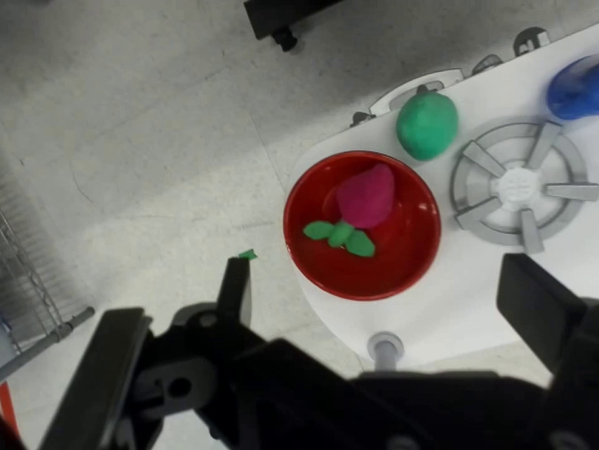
Query: 7 centimeters of clearance, enough for the red bowl?
(a) Yes
(b) No
Result: b
Query: What's the spatial distance between the leaf at (359, 245) and the red bowl at (359, 279)?
(a) 6 centimeters
(b) 4 centimeters
Result: b
